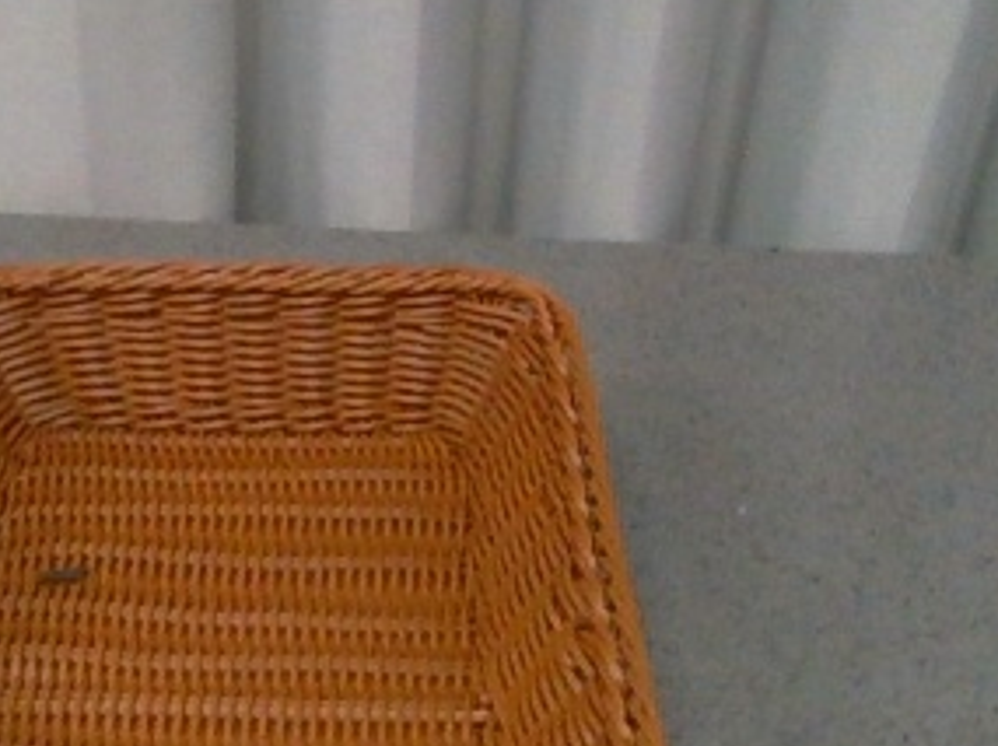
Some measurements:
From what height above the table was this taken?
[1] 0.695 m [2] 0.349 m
2
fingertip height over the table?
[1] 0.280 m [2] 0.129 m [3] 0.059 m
1
